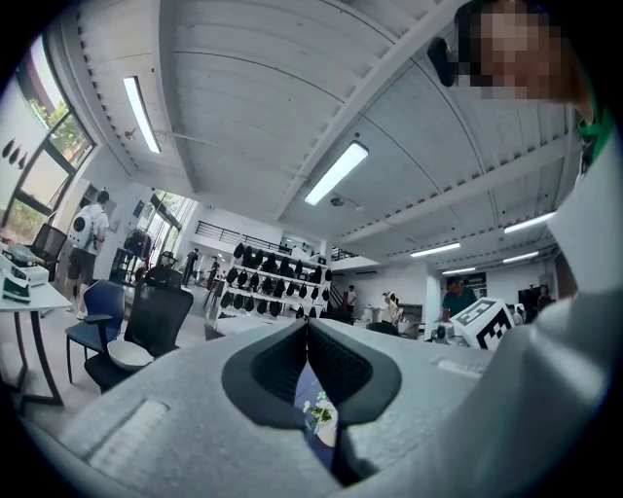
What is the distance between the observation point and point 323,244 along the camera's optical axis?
3976 mm

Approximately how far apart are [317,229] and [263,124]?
2.787 m

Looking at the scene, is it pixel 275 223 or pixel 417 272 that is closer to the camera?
pixel 275 223

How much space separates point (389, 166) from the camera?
67.23 inches

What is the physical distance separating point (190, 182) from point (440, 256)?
7.420m

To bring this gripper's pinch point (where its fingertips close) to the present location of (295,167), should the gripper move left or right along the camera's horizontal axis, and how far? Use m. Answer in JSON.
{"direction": "left", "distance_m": 0.213}

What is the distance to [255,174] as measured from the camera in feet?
7.481

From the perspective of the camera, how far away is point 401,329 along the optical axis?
4108 millimetres

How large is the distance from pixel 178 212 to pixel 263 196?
524.8 cm

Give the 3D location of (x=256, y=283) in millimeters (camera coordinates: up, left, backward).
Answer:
(-643, 925, -2465)

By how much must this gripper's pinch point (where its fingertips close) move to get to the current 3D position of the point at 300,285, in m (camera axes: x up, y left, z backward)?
(-0.716, 0.185, -2.767)

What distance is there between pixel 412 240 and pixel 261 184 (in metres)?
3.975

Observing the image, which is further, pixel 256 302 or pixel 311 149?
pixel 256 302

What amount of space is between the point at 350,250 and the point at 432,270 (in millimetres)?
3661

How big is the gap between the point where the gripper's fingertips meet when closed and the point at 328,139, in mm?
1751

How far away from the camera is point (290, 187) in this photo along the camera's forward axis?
2.352 meters

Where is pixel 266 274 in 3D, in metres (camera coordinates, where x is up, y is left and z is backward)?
(-0.498, 0.769, -2.556)

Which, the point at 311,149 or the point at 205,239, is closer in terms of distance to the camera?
the point at 311,149

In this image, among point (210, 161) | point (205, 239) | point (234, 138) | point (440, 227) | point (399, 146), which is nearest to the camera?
point (399, 146)

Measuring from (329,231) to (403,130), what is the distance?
295.2cm

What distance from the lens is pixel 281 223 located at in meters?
3.542

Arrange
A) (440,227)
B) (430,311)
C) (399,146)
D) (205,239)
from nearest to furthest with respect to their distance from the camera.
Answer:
(399,146) → (440,227) → (430,311) → (205,239)

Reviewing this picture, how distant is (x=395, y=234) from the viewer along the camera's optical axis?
3435 mm

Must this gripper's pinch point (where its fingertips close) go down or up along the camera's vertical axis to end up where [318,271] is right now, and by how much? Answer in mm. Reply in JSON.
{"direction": "down", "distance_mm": 478}

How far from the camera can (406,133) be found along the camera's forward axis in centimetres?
122.0

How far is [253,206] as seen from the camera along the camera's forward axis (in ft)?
10.739

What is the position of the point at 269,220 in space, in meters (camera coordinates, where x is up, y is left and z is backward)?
(0.643, 0.956, -3.421)
